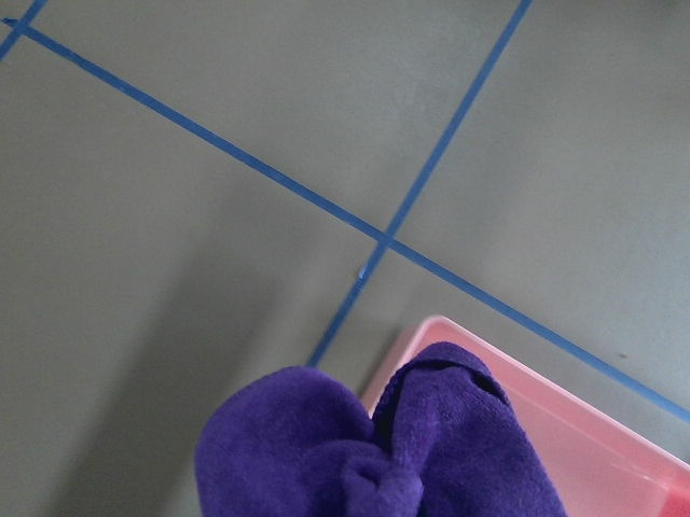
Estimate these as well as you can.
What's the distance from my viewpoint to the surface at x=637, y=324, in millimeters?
about 494 millimeters
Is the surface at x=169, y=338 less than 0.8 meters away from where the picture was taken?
yes
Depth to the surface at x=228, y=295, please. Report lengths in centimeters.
about 45.9 centimeters
